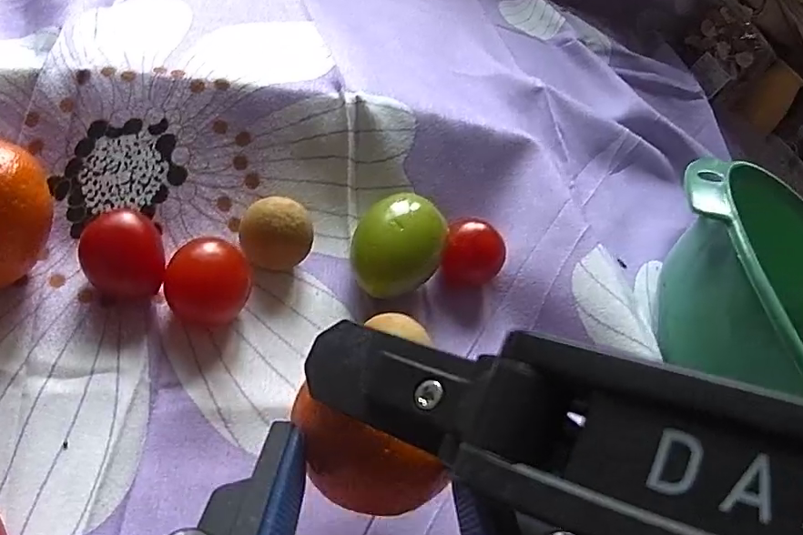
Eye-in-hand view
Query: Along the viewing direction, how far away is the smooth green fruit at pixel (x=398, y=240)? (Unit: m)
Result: 0.192m.
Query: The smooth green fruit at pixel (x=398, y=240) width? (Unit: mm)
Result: 40mm.
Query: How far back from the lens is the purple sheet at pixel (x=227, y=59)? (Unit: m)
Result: 0.216m.
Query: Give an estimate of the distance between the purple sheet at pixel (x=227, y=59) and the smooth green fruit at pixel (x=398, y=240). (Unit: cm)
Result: 11.1cm.
